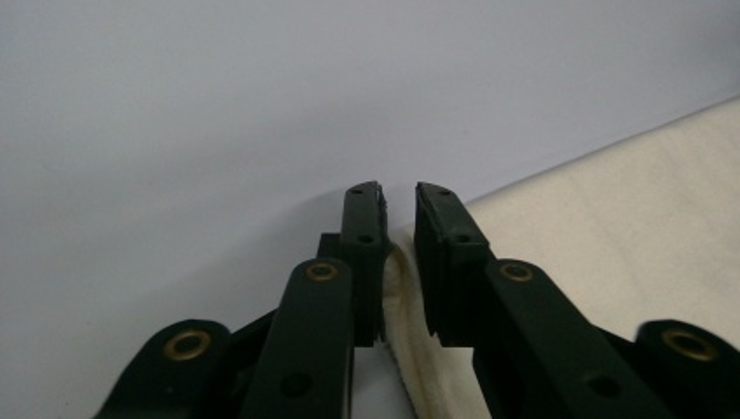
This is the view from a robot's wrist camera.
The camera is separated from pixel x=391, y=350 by 3.7 inches.
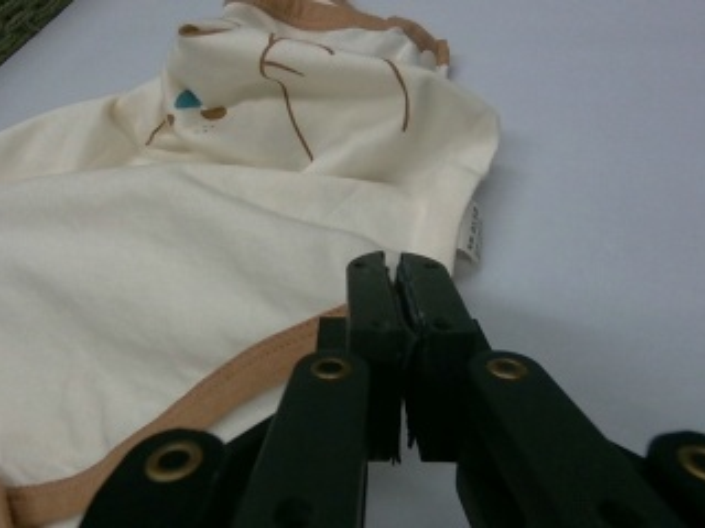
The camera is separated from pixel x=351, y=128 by 6.8 inches.
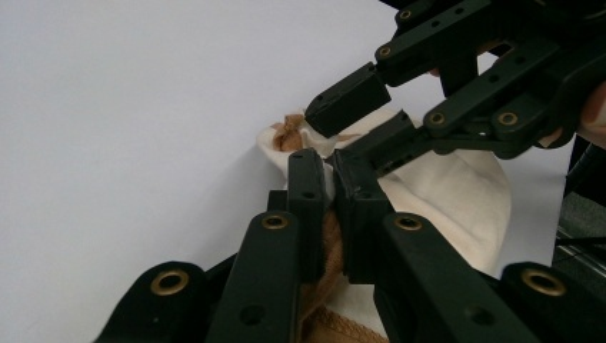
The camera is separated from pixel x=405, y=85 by 11.9 inches.
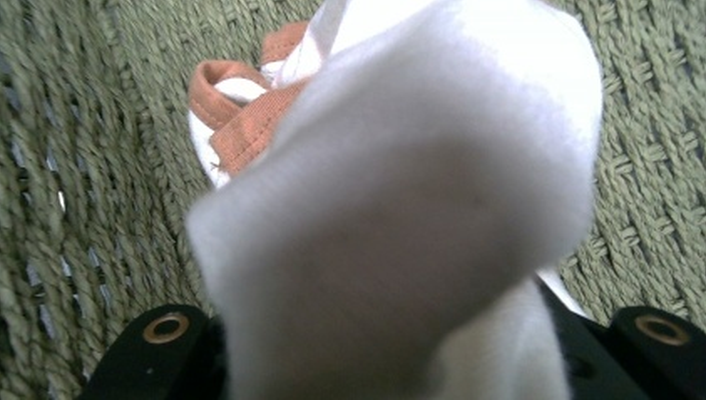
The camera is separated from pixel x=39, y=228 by 3.3 inches.
